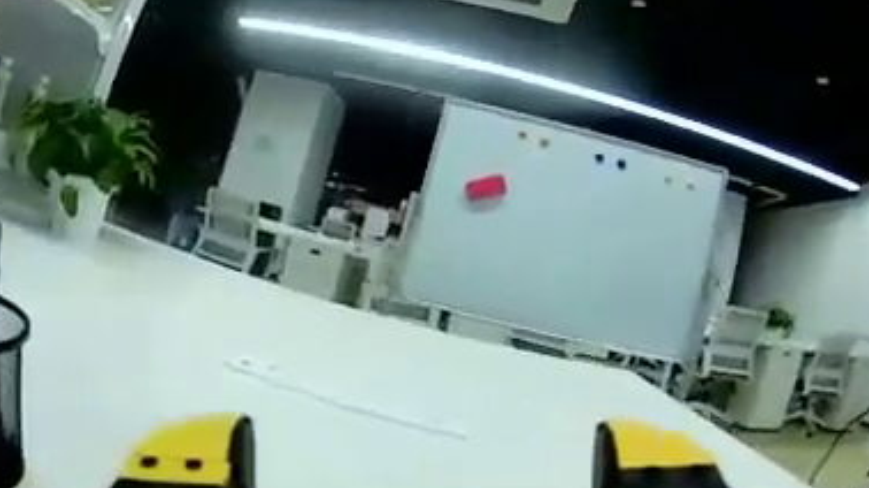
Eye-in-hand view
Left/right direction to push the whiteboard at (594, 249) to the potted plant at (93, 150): left.
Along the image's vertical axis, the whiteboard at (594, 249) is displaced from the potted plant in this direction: down.
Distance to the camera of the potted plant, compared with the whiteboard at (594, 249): closer.
